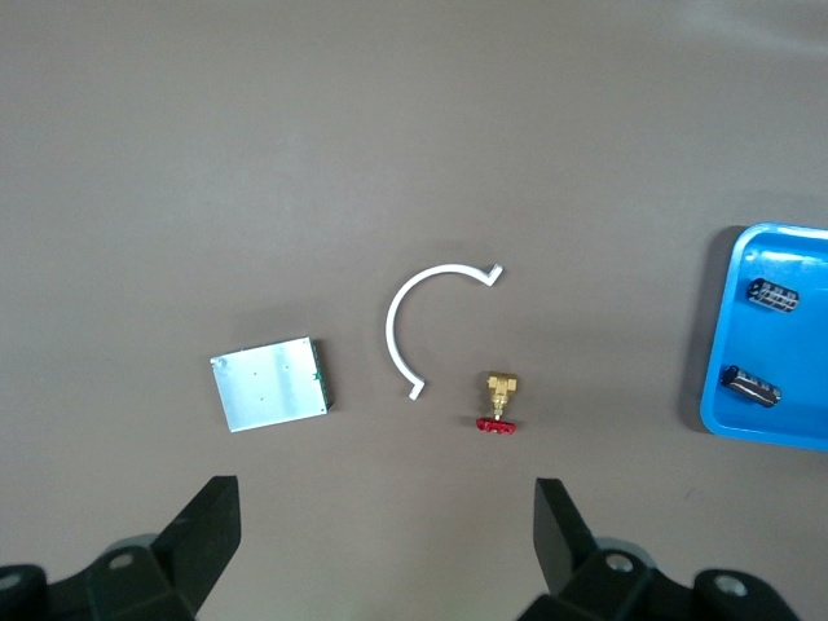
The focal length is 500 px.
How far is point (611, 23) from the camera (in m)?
0.592
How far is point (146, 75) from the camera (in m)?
0.621
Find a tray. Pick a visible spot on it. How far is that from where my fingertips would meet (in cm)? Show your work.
Where the fingertips would meet: at (386, 505), depth ≈ 16.4 cm
Tray: at (797, 260), depth ≈ 61.0 cm
Forward = object depth − fingertip depth = 61.0 − 16.4 = 44.6 cm
Right of the fingertips ≈ 47.7 cm
Down from the fingertips ≈ -13.0 cm
Distance = √(forward² + right² + down²) = √(44.6² + 47.7² + (-13.0)²) = 66.6 cm
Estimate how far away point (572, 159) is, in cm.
61.2
